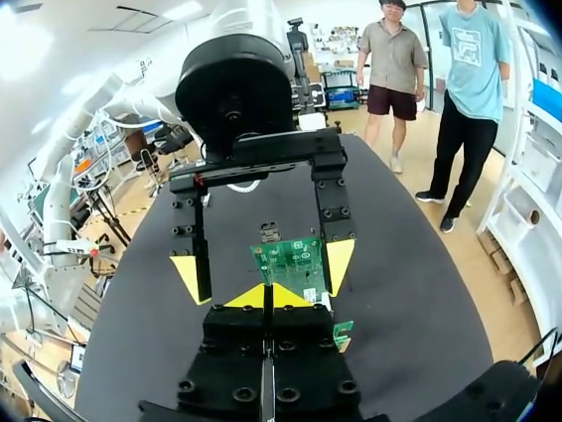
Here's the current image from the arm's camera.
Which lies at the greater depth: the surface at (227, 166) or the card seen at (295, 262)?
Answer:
The card seen at (295, 262)
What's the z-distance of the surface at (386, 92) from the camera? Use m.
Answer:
1.289 m
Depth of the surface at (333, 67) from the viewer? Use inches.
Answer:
125.5 in
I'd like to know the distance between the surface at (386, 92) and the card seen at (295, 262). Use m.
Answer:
1.677 m
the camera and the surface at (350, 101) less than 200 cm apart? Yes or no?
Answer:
No
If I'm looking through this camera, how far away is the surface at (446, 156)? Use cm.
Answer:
104.6 cm
